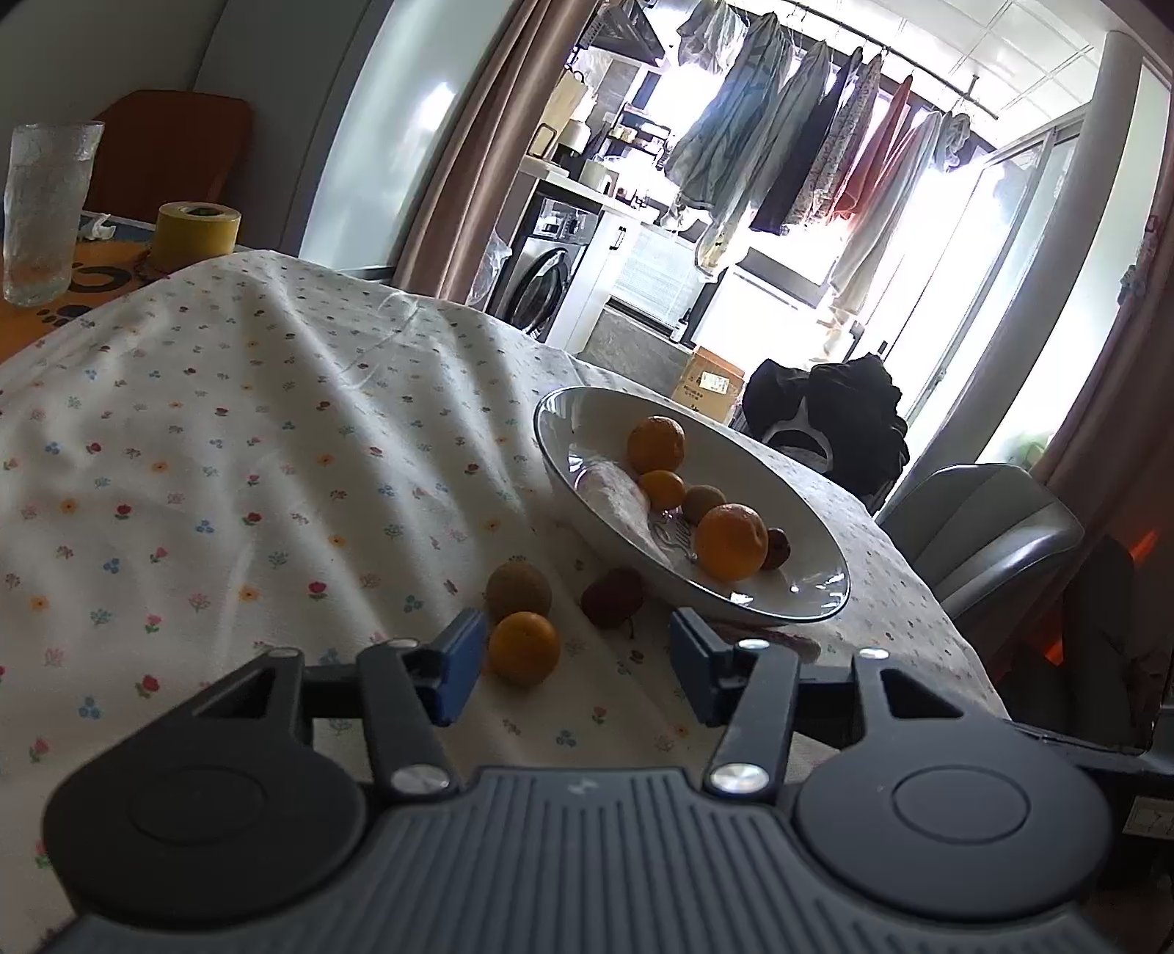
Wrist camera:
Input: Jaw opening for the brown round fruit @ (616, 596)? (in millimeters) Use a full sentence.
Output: The breadth of the brown round fruit @ (616, 596) is about 28 mm.
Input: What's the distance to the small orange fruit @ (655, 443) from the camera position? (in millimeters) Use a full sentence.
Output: The camera is separated from the small orange fruit @ (655, 443) by 337 mm.
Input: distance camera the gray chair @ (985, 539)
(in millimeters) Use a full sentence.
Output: In this image, the depth of the gray chair @ (985, 539) is roughly 846 mm.
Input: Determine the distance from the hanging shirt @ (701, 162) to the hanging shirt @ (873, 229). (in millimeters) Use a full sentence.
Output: The segment joining the hanging shirt @ (701, 162) and the hanging shirt @ (873, 229) has a length of 704 mm.
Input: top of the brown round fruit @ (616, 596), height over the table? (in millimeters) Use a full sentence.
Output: Measured up from the table, the highest point of the brown round fruit @ (616, 596) is at 21 mm.
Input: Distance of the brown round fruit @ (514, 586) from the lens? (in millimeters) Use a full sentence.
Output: Measured from the camera, the brown round fruit @ (514, 586) is 199 mm away.
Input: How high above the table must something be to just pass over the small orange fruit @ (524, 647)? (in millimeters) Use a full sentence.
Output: The top of the small orange fruit @ (524, 647) is 20 mm above the table.
